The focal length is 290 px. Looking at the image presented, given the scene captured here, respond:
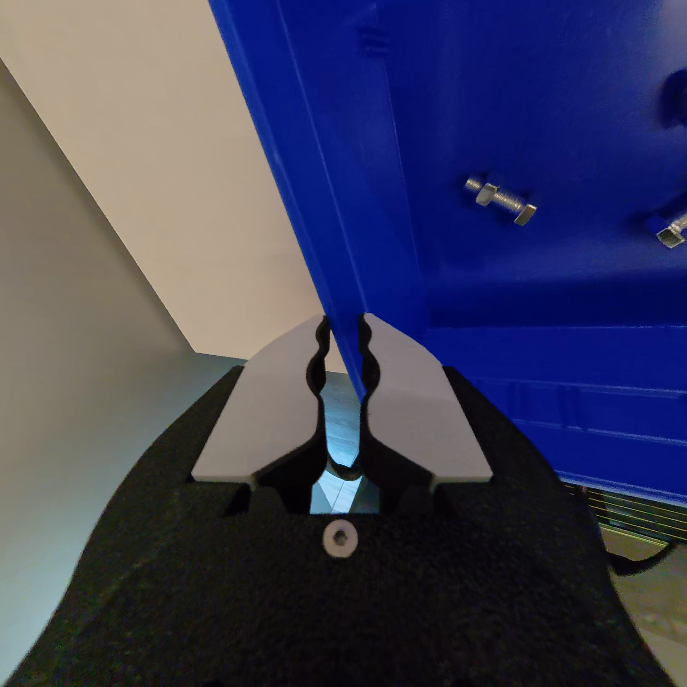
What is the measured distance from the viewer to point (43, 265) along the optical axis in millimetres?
280

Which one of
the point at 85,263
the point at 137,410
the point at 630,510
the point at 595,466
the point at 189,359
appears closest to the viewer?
the point at 595,466

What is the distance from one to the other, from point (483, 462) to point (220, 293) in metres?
0.303

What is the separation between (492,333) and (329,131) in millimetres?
158

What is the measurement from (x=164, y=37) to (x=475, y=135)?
200 millimetres

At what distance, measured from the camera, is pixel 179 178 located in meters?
0.240

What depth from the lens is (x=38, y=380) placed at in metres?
0.283

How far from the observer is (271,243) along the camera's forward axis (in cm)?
24.3

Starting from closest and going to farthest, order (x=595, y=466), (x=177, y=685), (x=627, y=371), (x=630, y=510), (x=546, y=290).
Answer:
(x=177, y=685)
(x=595, y=466)
(x=627, y=371)
(x=546, y=290)
(x=630, y=510)

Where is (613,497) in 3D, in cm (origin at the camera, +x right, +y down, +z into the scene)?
(76.1, 43.4, 81.3)

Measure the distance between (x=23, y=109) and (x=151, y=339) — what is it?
0.238 metres

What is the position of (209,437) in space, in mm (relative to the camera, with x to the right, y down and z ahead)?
(-33, 24, 72)

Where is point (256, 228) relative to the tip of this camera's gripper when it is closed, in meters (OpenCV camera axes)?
(-0.072, -0.086, 0.095)

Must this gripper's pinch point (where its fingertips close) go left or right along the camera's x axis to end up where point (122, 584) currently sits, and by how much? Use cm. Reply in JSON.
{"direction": "left", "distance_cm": 3.6}

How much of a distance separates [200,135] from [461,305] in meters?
0.224

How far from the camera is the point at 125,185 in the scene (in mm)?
268

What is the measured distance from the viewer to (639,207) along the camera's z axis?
137 mm

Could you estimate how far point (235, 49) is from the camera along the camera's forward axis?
8.5 centimetres

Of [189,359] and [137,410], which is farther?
[189,359]

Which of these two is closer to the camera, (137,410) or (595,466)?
(595,466)

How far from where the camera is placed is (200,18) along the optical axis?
166mm

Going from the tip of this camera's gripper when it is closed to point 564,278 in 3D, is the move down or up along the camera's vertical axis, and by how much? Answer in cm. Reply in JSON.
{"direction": "up", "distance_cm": 2.8}

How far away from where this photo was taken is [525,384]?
0.165m

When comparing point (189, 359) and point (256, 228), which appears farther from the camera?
point (189, 359)

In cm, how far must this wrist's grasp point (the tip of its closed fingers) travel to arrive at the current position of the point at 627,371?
15.2

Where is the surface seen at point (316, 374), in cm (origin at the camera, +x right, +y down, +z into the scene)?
(-0.9, 1.1, 10.0)

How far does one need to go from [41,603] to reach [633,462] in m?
0.516
